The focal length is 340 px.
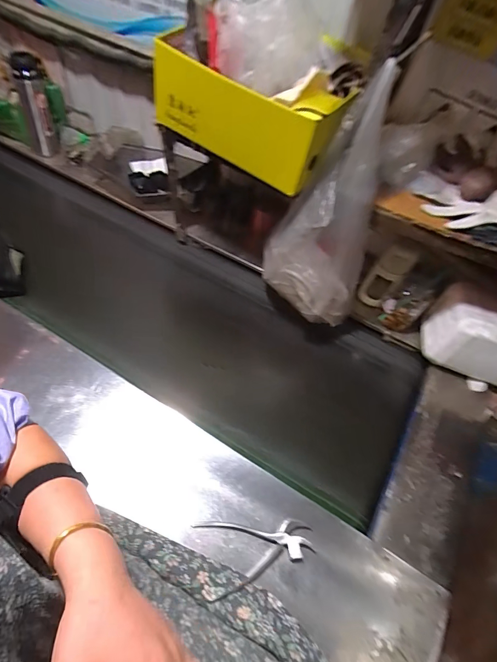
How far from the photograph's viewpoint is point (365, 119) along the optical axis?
0.61 meters

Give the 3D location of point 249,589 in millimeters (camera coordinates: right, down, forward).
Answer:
(1, 385, 432)

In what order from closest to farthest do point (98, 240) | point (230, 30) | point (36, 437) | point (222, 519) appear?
point (36, 437) < point (222, 519) < point (230, 30) < point (98, 240)

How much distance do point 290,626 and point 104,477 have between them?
0.36 m

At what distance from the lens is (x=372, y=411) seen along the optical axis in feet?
2.45

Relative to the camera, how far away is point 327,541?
504 millimetres

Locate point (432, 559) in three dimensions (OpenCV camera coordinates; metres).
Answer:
(0.294, 0.382, 0.534)

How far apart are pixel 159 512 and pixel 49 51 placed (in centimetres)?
129.0

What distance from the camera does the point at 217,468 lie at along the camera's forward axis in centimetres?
54.9

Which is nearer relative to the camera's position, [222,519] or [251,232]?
[222,519]

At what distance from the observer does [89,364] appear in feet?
2.05

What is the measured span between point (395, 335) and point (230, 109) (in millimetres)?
609

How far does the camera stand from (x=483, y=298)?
0.89 meters

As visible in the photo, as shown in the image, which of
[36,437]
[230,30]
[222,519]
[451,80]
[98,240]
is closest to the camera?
[36,437]

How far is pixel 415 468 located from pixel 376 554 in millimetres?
195

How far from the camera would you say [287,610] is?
432 mm

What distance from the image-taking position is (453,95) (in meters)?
0.82

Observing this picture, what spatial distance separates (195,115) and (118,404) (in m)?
0.55

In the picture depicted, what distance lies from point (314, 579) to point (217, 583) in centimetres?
15.2

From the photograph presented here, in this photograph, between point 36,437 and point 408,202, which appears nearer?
point 36,437

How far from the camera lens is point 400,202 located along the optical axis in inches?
29.28

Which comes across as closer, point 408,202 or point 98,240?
point 408,202

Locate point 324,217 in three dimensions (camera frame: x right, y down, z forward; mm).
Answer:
(113, -173, 643)
